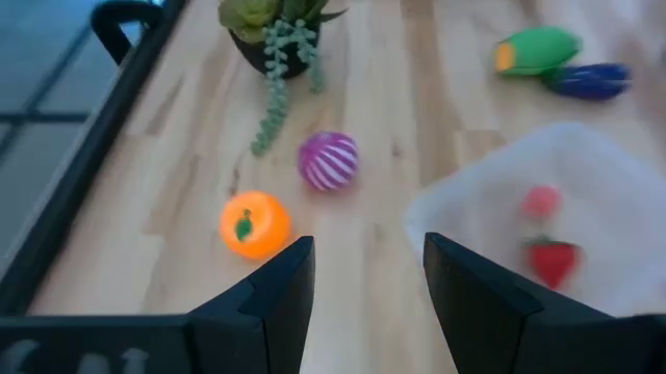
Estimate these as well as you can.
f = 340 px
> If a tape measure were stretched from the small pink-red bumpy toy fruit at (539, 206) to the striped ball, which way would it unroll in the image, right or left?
Left.
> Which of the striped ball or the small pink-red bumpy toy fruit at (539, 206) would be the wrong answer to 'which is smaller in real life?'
The striped ball.
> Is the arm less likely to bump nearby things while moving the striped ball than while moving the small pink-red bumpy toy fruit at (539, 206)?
No.
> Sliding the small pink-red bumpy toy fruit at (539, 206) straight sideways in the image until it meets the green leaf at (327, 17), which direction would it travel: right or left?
Left.
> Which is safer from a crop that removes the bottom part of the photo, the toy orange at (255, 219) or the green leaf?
The green leaf.
